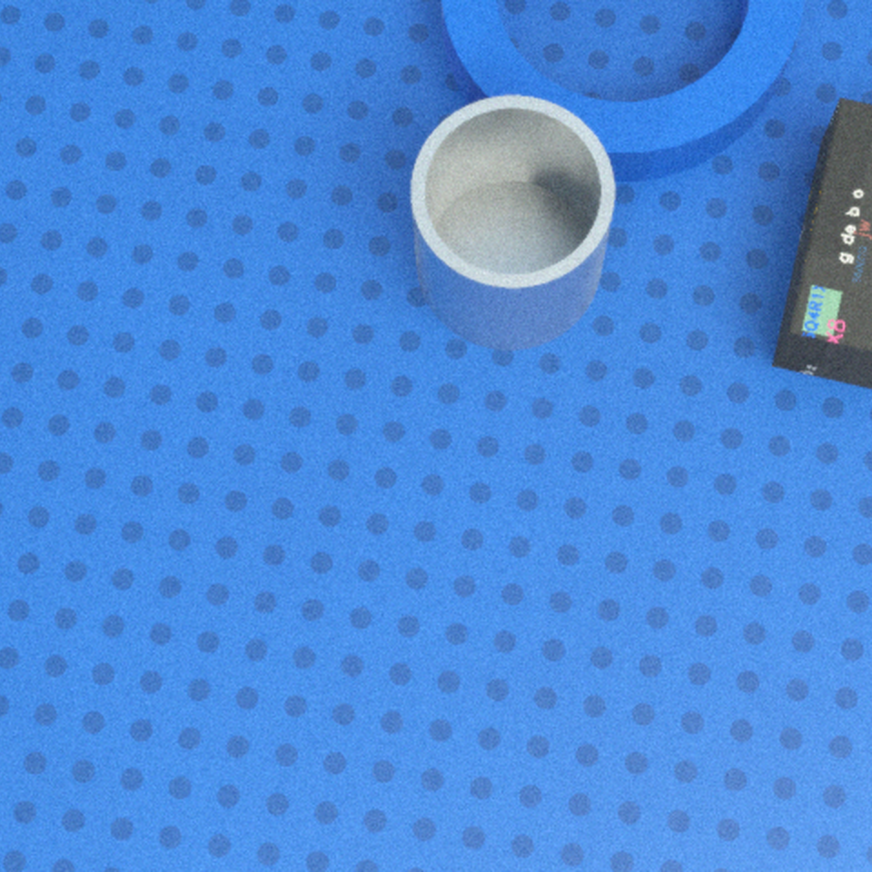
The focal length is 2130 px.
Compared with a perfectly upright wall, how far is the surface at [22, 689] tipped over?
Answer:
roughly 90 deg
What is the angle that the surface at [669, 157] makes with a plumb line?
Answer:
roughly 0 deg
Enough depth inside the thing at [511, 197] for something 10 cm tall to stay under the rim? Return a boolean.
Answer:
false
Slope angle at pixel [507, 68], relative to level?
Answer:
roughly 0 deg
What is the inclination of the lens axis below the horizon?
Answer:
roughly 76 deg
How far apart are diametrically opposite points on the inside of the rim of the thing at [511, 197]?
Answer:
roughly 5 cm
